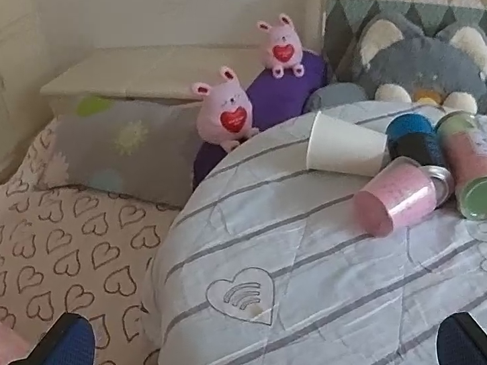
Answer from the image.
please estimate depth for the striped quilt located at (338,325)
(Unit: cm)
34.1 cm

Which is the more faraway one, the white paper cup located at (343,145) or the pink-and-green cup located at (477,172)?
The white paper cup

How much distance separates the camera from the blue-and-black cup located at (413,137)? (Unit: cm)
44.9 cm

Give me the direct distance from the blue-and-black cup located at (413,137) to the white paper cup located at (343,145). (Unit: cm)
8.2 cm

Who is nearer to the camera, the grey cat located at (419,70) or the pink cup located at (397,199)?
The pink cup

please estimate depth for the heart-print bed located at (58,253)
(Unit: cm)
103.9 cm

